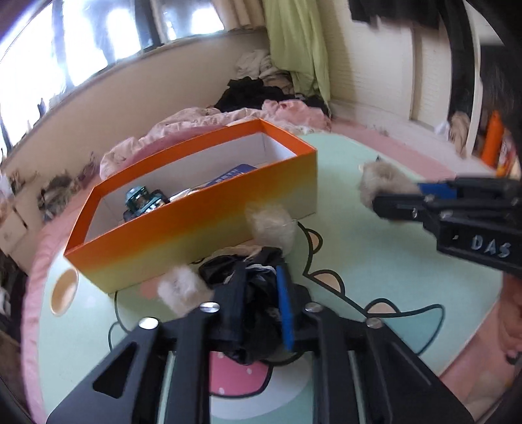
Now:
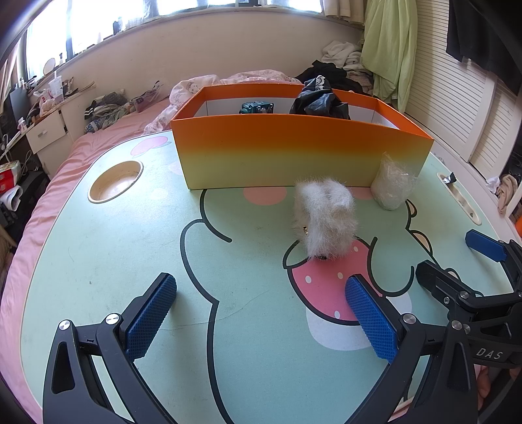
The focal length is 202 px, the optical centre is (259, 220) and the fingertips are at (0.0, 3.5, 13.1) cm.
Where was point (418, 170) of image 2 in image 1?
[311, 191]
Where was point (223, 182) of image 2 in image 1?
[127, 282]
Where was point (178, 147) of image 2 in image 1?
[81, 270]
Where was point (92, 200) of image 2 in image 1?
[55, 313]
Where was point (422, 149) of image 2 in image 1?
[305, 170]
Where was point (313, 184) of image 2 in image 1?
[163, 281]
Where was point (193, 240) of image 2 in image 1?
[115, 340]
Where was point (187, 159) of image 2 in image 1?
[92, 276]
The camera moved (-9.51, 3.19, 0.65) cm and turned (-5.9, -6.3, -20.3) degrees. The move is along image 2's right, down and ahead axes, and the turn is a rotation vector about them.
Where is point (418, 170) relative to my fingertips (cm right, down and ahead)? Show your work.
Same point in image 1: (311, 191)
Lens distortion: too large to triangulate
Depth ≈ 15.7 cm
Right of the camera ≈ 16.6 cm
Down from the camera ≈ -5.2 cm
Offset = (right, down, depth) - fingertips = (16.6, -5.2, 15.7) - (0.0, 3.5, 13.1) = (16.6, -8.7, 2.6) cm
Between the fingers? no
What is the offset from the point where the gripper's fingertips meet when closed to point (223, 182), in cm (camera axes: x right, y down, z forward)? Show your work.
Same point in image 1: (127, 282)
Lens distortion: too large to triangulate
Depth ≈ 16.7 cm
Right of the camera = (x - centre x) × depth / focal length = (223 - 259) × 16.7 / 202 = -3.0 cm
Down from the camera = (y - centre y) × depth / focal length = (182 - 220) × 16.7 / 202 = -3.1 cm
Offset = (right, down, depth) - fingertips = (-3.0, -3.1, 16.7) - (0.0, 3.5, 13.1) = (-3.0, -6.6, 3.6) cm
Between the fingers? no
